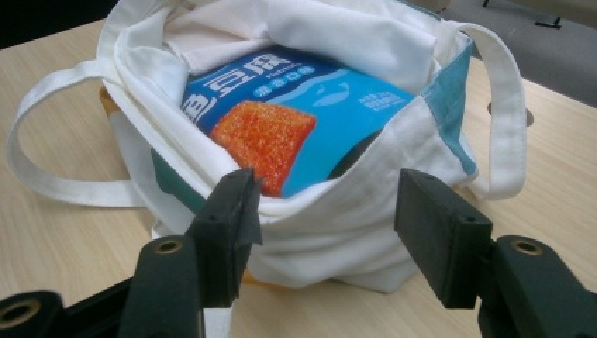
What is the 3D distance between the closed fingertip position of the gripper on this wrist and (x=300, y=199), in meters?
0.052

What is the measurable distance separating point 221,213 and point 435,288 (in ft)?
0.190

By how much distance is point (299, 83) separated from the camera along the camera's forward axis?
0.245 m

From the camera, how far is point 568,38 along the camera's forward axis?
1625mm

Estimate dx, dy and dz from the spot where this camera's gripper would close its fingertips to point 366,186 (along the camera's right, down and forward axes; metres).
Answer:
(0.026, 0.003, 0.044)

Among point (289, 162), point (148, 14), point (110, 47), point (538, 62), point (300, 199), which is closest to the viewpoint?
point (300, 199)

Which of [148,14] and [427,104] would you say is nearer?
[427,104]

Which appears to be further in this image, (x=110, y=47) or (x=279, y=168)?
(x=110, y=47)

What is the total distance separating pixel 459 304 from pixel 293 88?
0.197 metres

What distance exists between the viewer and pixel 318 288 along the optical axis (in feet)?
0.740

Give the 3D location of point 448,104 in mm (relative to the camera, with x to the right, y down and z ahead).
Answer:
(88, -37, 177)

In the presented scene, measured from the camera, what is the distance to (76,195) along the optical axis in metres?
0.261

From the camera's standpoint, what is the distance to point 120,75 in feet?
0.772

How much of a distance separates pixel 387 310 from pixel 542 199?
187mm

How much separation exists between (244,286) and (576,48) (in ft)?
6.903

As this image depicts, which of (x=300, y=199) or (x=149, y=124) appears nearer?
(x=300, y=199)

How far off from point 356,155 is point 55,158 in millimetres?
304

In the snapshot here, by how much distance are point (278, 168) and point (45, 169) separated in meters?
0.254

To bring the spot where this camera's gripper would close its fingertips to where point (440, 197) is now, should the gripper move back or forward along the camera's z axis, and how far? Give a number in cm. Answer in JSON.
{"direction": "back", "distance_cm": 3.1}

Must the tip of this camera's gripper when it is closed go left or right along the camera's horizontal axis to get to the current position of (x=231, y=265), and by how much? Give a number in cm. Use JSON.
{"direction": "left", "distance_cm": 2.5}

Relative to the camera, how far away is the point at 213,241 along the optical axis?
0.069m

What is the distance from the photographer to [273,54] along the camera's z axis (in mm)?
302

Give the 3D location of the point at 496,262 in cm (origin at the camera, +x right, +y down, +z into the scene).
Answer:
(4.3, 2.1, 6.6)

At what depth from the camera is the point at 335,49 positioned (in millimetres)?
264

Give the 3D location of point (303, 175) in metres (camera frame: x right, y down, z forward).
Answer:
(0.003, 0.004, 0.184)

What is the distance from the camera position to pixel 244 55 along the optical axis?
0.305 meters

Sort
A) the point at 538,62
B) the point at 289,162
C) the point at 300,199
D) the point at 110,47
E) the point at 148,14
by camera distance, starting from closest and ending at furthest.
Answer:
the point at 300,199 < the point at 289,162 < the point at 110,47 < the point at 148,14 < the point at 538,62
